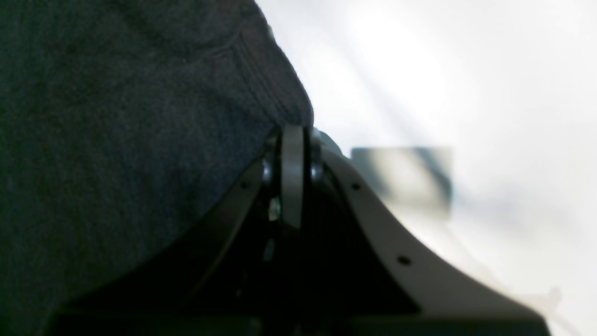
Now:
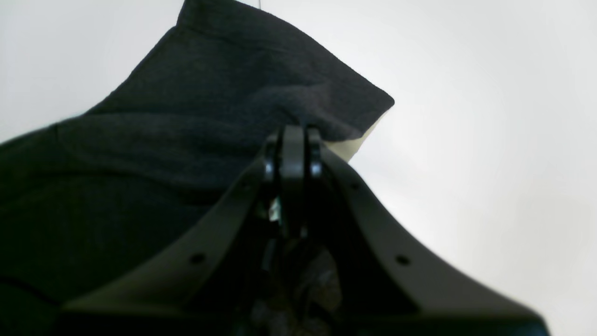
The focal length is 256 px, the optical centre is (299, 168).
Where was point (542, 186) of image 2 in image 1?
[547, 205]
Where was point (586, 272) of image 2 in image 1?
out of view
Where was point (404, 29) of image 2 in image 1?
out of view
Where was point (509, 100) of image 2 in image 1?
[483, 51]
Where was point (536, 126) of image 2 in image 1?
[537, 94]
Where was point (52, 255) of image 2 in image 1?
out of view
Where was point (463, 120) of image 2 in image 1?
[398, 98]
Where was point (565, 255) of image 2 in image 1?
[587, 317]
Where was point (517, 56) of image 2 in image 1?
out of view
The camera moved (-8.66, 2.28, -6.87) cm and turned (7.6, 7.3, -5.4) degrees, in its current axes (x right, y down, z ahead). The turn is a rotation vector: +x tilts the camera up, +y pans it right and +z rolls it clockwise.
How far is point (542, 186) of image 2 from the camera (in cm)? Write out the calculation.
In image 1: (547, 205)
Lens distortion: small
Without the rotation = (547, 205) rotated by (-7.6, -7.3, 5.4) degrees = (491, 255)
Parallax in y = 255 − 186 = 69 px
Pixels from centre = 255 − 168 = 87 px
Depth = (focal length × move down − pixels from centre × move ahead) ÷ parallax = (256 × 2.28 − 87 × (-6.87)) ÷ 69 = (583.68 − (-597.69)) ÷ 69 = 1181.37 ÷ 69 = 17.1 cm
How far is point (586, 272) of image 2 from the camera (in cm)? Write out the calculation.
In image 1: out of view, so can't triangulate
Depth by eye ≈ 16.8 cm
